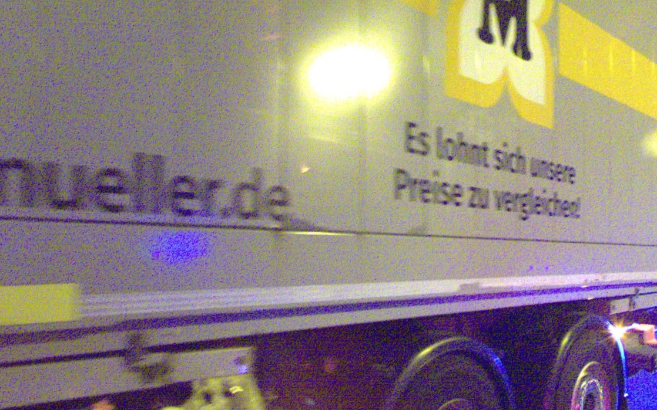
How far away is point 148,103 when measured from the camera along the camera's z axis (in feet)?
5.11

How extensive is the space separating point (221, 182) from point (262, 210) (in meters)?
0.16

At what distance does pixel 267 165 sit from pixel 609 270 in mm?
2812

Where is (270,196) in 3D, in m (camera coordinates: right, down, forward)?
(-0.21, -0.03, 2.06)

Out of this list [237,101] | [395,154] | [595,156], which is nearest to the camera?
[237,101]

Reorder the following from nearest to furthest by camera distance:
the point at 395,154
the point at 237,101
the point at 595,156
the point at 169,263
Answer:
the point at 169,263, the point at 237,101, the point at 395,154, the point at 595,156

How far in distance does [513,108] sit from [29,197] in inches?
98.3

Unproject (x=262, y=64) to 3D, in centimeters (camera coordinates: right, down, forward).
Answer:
(-21, -41, 181)

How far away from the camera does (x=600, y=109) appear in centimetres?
389

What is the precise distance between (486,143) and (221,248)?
153 cm

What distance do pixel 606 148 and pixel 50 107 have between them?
11.4 feet

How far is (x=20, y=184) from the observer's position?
4.69ft

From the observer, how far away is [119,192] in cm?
152

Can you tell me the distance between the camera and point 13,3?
1.32 meters

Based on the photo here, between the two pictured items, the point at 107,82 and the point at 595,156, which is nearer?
the point at 107,82

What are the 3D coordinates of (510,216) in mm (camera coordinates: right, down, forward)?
(931, 59, 3061)

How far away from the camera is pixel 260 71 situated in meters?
1.82

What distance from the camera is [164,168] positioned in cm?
163

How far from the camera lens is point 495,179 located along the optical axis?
2969 mm

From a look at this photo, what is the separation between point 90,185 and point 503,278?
79.9 inches

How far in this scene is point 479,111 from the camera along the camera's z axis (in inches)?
114

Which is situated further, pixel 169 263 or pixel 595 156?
pixel 595 156

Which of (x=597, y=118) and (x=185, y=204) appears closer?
(x=185, y=204)
